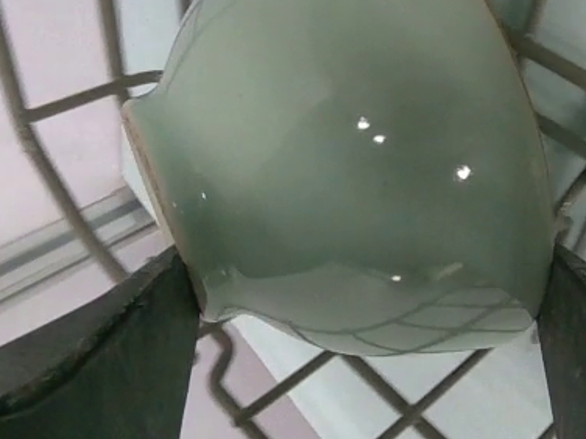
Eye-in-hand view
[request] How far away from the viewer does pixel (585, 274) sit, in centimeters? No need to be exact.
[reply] 11 centimeters
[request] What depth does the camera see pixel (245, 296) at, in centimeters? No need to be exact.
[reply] 13 centimeters
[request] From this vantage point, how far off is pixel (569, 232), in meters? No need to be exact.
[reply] 0.19 meters
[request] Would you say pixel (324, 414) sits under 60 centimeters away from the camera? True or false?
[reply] true
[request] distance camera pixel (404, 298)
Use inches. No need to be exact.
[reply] 5 inches
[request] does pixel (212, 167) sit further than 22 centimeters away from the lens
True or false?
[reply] false
